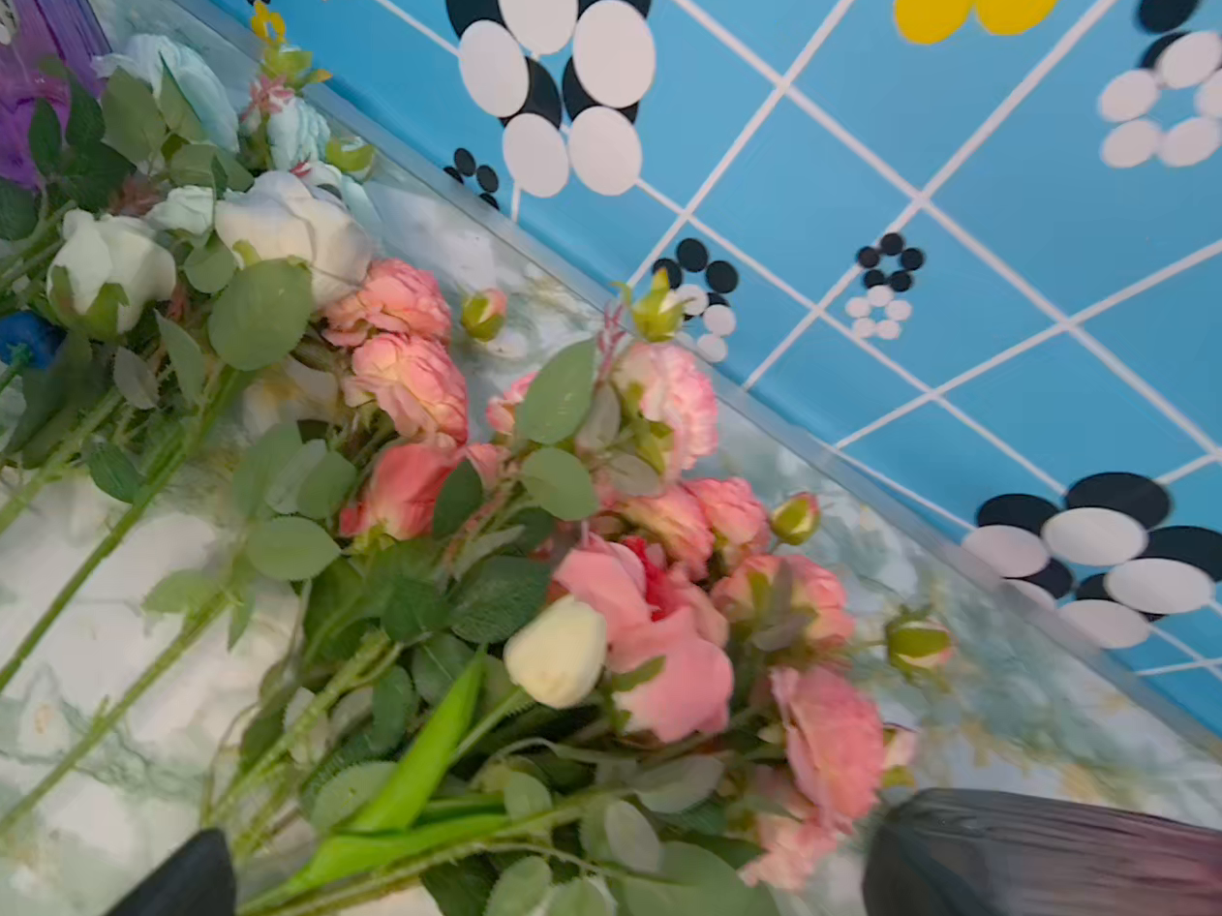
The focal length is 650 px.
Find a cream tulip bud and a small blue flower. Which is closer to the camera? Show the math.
Cream tulip bud: at (557, 651), depth ≈ 27.2 cm
Small blue flower: at (21, 332), depth ≈ 33.3 cm
Depths: 27.2 < 33.3
Closer: cream tulip bud
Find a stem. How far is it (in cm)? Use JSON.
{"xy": [40, 248], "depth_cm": 35.0}
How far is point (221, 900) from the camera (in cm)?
9.2
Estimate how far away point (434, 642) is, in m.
0.309
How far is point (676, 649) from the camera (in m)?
0.294
